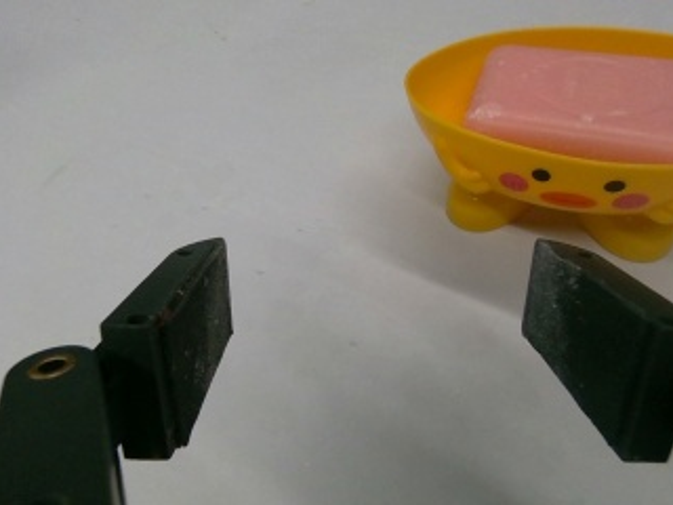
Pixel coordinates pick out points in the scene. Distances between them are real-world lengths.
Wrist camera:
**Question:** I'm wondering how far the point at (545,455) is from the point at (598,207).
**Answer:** roughly 82 mm

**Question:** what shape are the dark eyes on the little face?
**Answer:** small ovals

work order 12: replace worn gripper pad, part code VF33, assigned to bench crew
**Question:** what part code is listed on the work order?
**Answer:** VF33

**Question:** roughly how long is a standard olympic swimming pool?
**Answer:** an olympic swimming pool is 50 meters long.

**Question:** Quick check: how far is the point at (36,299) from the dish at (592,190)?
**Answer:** roughly 235 mm

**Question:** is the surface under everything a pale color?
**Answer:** yes, it is

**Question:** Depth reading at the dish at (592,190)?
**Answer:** roughly 144 mm

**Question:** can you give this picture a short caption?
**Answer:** gripper reaching near a soap holder

